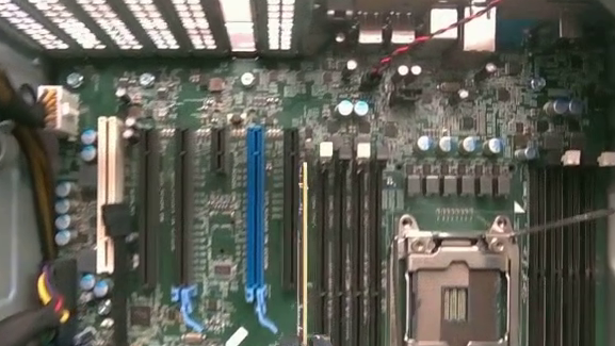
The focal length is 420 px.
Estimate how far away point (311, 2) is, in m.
0.183
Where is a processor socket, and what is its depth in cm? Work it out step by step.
Location: (455, 279)
Opposite edges: (391, 302), (519, 302)
Apparent span = 519 - 391 = 128 px
True span ~ 7.6 cm
Distance = focal length * true span / apparent span = 420 * 7.6 / 128 = 24.9 cm
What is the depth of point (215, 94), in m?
0.245
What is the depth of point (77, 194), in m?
0.243
